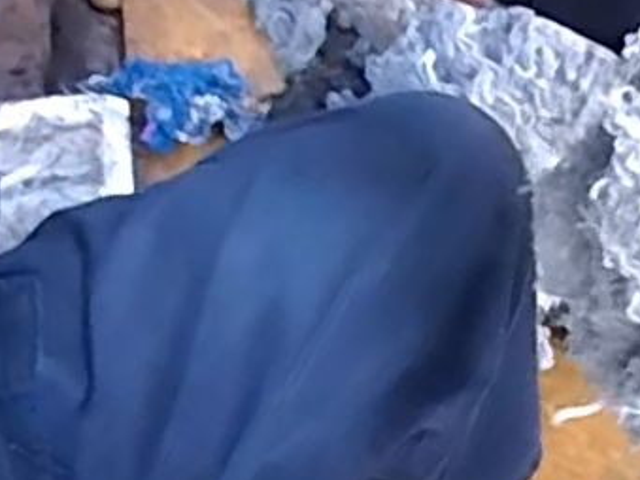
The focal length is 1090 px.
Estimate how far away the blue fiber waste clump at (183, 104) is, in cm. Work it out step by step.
Edge pixels: (82, 91), (233, 64)
Actual size ≈ 18.0 cm
Size in pixels = √((233 − 82)² + (91 − 64)²) = 153 px
Distance from the camera = focal length × actual size ÷ size in pixels = 1090 × 18.0 ÷ 153 = 128.2 cm
